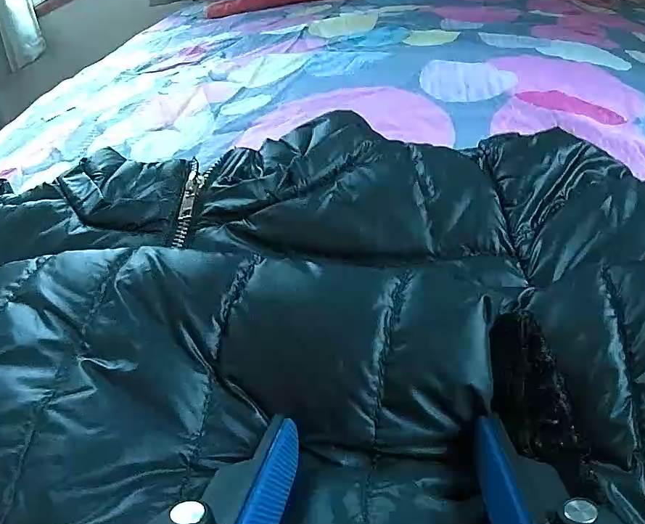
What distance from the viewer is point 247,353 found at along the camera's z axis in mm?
123

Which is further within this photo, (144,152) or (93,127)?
(93,127)

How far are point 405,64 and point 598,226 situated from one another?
0.307 meters

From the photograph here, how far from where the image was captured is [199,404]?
4.65 inches

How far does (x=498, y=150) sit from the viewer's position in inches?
7.05

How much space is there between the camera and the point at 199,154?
312 millimetres

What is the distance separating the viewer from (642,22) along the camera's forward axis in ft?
1.946

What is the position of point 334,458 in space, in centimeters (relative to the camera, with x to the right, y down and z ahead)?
(0.2, 5.0, 10.6)

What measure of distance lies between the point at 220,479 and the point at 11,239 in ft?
0.654

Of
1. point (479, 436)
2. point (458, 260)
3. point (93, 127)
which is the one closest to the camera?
point (479, 436)

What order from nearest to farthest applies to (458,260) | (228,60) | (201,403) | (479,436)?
(479,436) < (201,403) < (458,260) < (228,60)

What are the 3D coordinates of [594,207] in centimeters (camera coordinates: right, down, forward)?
(10.1, -2.4, 14.6)

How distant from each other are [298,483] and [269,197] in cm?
11.8

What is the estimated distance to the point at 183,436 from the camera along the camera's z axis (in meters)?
0.113

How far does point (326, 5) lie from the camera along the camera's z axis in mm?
815

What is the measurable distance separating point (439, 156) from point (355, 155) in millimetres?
36

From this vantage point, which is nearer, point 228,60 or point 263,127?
point 263,127

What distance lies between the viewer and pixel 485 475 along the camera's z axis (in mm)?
88

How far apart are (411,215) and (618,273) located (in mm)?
77

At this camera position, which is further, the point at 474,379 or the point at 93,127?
the point at 93,127

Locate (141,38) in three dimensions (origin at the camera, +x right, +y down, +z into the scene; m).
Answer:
(-0.501, -0.604, 1.026)

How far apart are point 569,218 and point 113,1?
1.987m

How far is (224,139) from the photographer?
32.4cm
